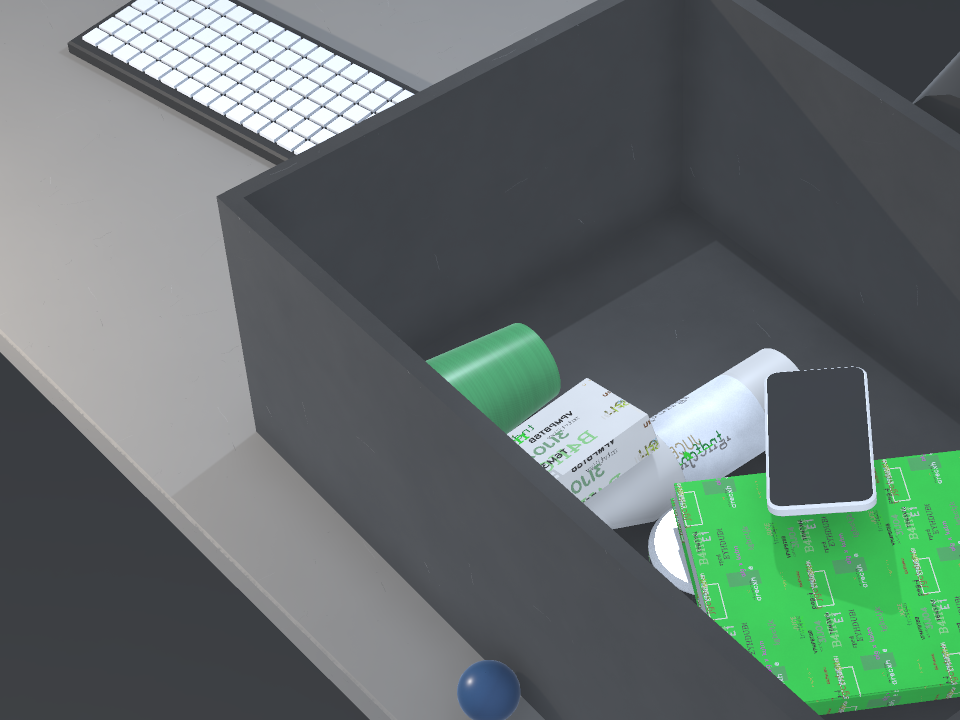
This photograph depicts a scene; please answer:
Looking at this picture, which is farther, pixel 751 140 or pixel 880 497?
pixel 751 140

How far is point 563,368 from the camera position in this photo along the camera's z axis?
1690mm

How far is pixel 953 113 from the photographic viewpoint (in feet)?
5.078

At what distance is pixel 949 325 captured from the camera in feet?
5.261

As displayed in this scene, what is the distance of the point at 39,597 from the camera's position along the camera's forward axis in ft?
8.172

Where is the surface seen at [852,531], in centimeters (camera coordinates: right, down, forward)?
(23.8, 10.9, 150.1)

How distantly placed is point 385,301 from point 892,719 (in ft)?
1.512

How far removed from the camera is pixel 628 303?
5.692 feet

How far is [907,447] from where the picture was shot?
1.619m

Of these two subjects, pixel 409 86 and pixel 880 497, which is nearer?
pixel 880 497

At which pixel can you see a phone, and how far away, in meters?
[818,442], 1.519 meters

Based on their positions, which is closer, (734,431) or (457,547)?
(457,547)

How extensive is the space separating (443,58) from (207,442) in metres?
0.461

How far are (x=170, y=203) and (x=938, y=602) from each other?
70.4 cm

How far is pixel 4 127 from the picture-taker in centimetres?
192.4

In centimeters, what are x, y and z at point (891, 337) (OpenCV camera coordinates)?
(29.2, -1.6, 166.7)

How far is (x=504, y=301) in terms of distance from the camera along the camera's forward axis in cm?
174.2

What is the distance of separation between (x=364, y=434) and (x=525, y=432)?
118 millimetres
